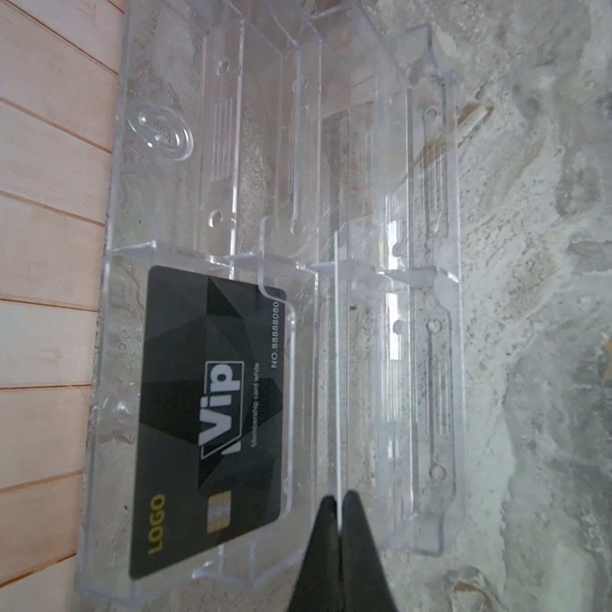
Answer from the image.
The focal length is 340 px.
true width of the black card (centimeters): 5.5
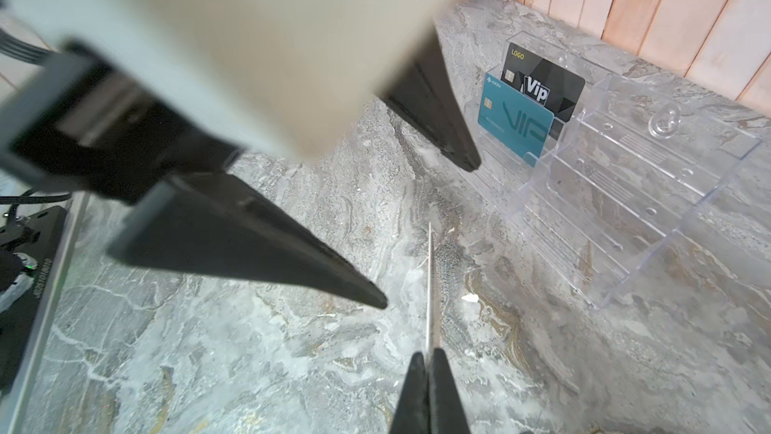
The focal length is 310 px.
true width of the teal credit card near (x=517, y=120) (centimeters): 5.2
